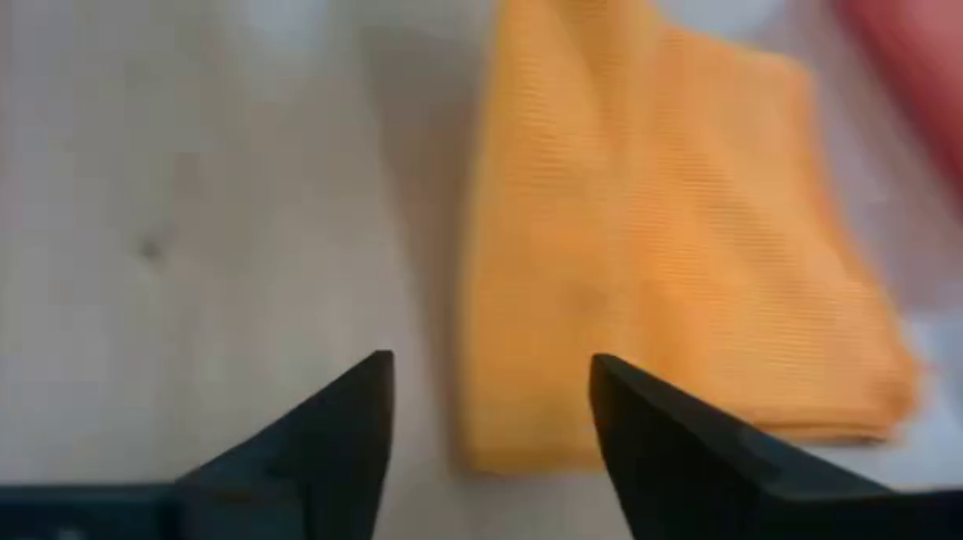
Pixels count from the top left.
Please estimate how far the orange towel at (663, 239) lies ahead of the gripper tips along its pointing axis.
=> 2.7 in
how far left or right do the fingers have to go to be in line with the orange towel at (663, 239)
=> right: 2.3 in
